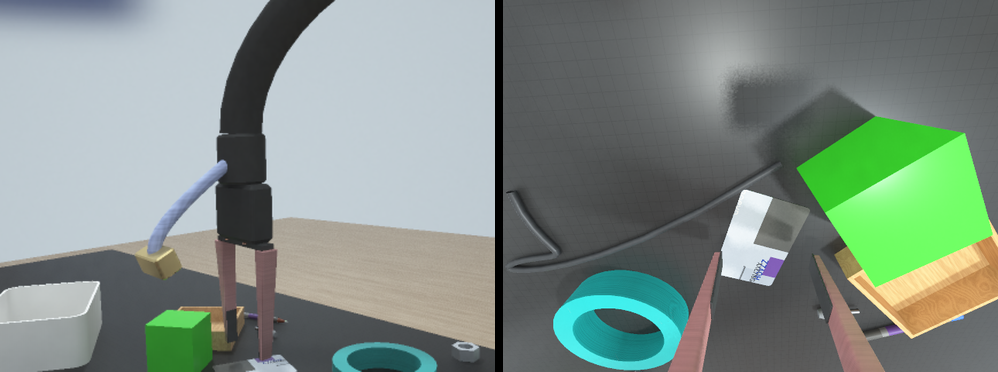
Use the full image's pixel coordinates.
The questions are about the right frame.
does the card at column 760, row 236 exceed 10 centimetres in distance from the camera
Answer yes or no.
yes
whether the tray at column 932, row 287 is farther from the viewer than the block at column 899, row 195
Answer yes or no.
yes
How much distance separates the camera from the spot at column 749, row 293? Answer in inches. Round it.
8 inches or so.
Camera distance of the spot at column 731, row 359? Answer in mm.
238 millimetres from the camera.
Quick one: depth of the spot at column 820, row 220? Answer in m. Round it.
Roughly 0.16 metres.
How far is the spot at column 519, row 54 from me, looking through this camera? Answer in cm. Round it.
Depth: 11 centimetres.
